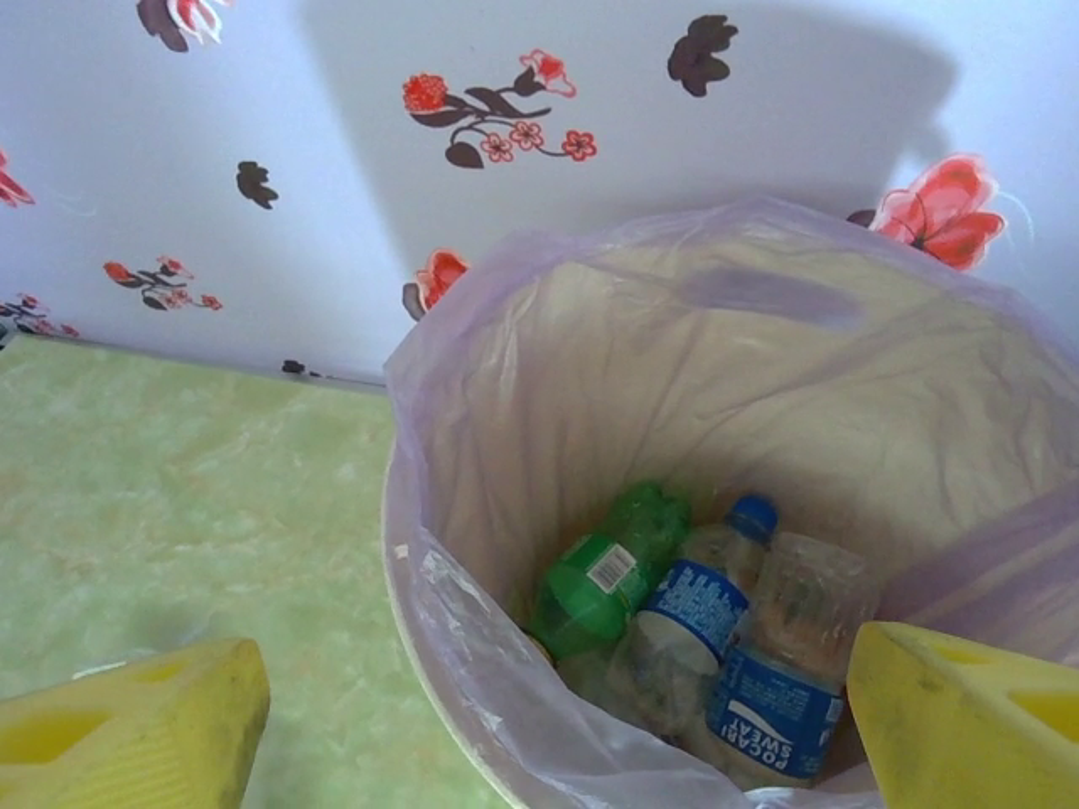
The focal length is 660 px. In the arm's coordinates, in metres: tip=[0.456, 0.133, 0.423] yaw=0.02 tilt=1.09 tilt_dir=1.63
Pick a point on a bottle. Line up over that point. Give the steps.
Bottle: pixel (590, 597)
Going straight down, the gripper lands at: (588, 777)
Offset right in the picture ≈ -0.001 m
Offset up in the picture ≈ 0.122 m
Picture right, in the arm's axes = (cos(yaw), sin(yaw)) = (cos(0.02), sin(0.02)) = (1.000, 0.020)
Picture up, in the arm's axes = (-sin(yaw), cos(yaw)) = (-0.020, 1.000)
Move = offset right · picture right + offset up · picture up = -0.001 · (1.000, 0.020) + 0.122 · (-0.020, 1.000) = (-0.003, 0.122) m
Goal = tip + move = (0.456, 0.133) + (-0.003, 0.122) = (0.453, 0.255) m
Distance to move = √((-0.003)² + 0.122²) = 0.122 m
Lined up already (within 0.02 m)? 0.122 ≥ 0.02, so no
